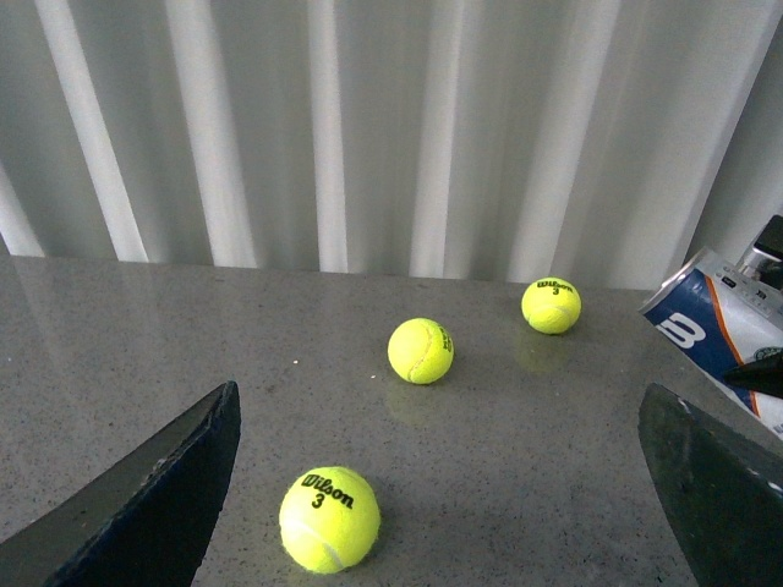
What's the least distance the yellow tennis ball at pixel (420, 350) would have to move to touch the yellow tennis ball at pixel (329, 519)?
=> ~6 in
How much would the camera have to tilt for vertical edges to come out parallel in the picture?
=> ~30°
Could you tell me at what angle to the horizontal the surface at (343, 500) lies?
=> ~24°
